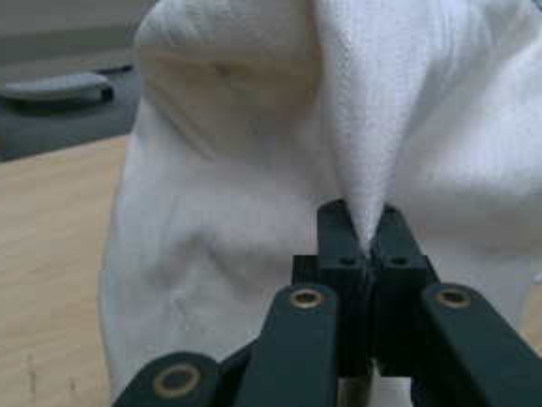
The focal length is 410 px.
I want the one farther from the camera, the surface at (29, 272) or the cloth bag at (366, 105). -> the surface at (29, 272)
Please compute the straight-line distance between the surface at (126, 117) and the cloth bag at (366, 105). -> 1839mm
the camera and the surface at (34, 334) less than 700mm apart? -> yes
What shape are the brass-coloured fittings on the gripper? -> Round, ring-shaped
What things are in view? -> Off-white cloth item, black gripper, wooden surface, pale grey object in the background
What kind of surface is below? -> Light wood-look tabletop
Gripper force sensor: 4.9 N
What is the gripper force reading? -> 4.9 N
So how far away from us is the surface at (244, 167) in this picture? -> 138mm
